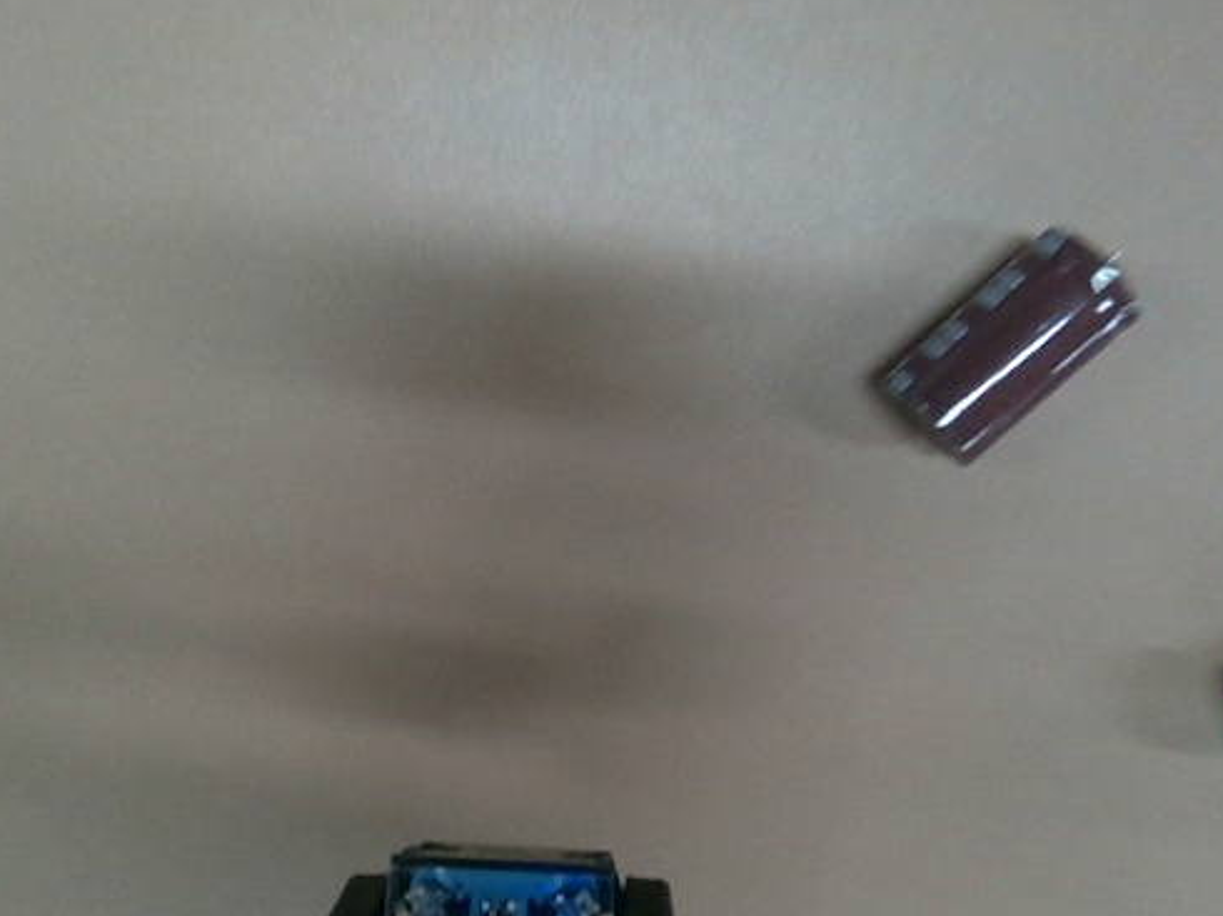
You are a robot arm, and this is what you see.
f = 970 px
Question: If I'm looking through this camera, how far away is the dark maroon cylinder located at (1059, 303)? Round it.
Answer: about 9 in

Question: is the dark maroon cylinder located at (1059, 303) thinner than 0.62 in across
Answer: nope

